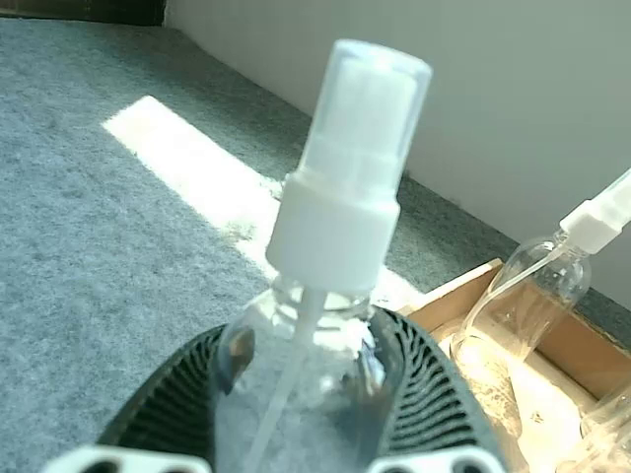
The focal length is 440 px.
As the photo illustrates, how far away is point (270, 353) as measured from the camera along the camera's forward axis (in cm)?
8.9

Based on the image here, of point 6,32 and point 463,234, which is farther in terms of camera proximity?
point 6,32

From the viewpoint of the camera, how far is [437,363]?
9.0cm

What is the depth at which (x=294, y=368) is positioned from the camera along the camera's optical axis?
87 millimetres

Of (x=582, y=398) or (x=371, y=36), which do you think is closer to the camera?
(x=582, y=398)

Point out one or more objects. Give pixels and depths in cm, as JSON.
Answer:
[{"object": "held bottle", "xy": [297, 395], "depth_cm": 8.8}]

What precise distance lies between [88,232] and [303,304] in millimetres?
248

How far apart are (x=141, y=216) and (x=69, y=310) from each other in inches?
3.69

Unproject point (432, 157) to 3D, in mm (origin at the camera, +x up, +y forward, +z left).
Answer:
(85, 475, -113)

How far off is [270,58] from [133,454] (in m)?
0.567

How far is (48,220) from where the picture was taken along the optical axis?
11.05 inches

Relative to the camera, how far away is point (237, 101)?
1.721 feet

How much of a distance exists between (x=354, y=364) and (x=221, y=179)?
31.4 cm

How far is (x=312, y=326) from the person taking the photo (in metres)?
0.084

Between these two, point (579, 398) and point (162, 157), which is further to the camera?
point (162, 157)

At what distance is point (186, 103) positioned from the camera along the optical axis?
1.574 feet

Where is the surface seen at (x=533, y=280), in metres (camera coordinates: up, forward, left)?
(-0.024, 0.246, -0.114)

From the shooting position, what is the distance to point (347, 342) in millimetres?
87
